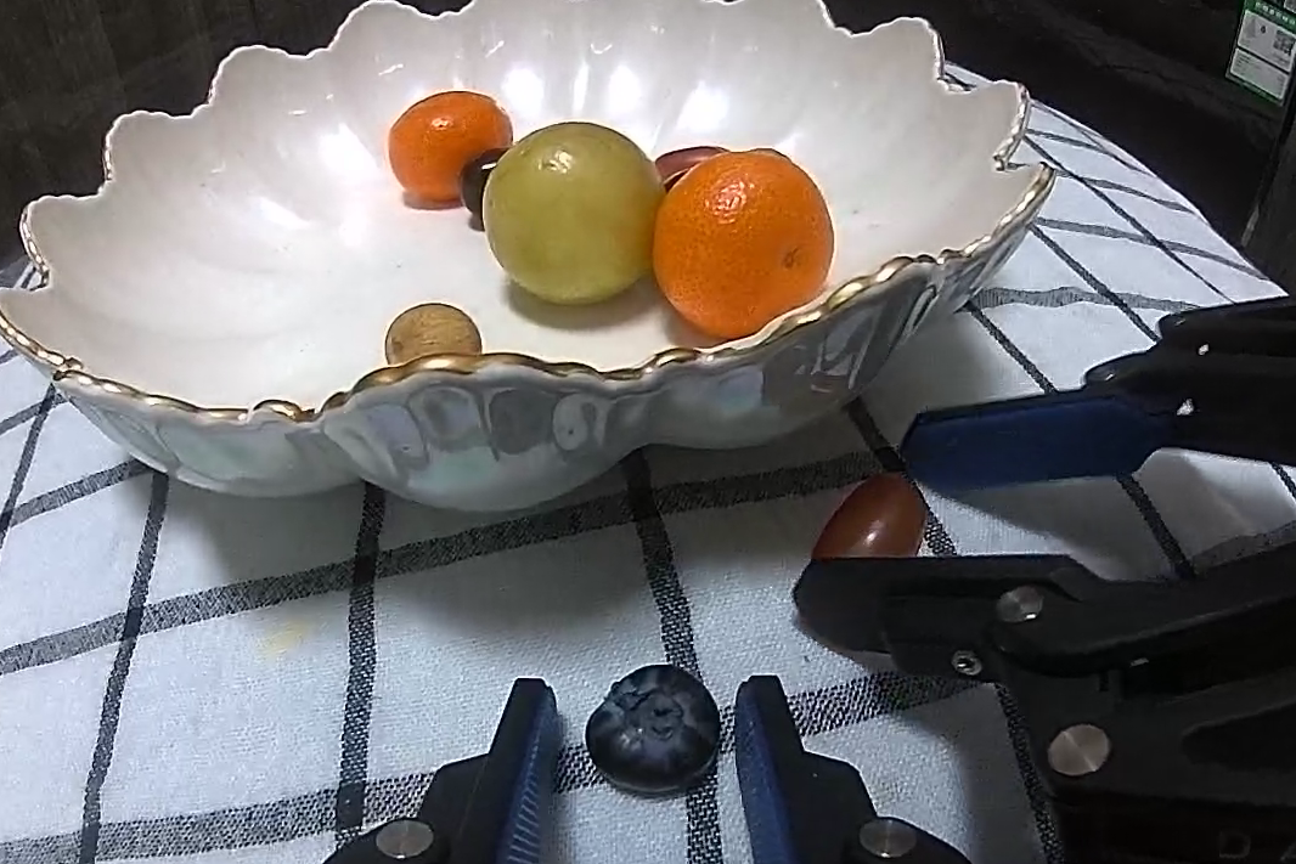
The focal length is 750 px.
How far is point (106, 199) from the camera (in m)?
0.173
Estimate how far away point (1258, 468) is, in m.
0.155
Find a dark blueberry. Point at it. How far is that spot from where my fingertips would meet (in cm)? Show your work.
Where the fingertips would meet: pixel (641, 706), depth ≈ 13.1 cm
Dark blueberry: pixel (652, 734), depth ≈ 11.4 cm
Forward = object depth - fingertip depth = 11.4 - 13.1 = -1.7 cm
Right of the fingertips ≈ 0.2 cm
Down from the fingertips ≈ 0.0 cm
Distance = √(forward² + right² + down²) = √((-1.7)² + 0.2² + 0.0²) = 1.7 cm
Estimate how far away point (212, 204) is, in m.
0.213
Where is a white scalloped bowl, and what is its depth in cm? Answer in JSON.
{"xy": [219, 295], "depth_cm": 20.0}
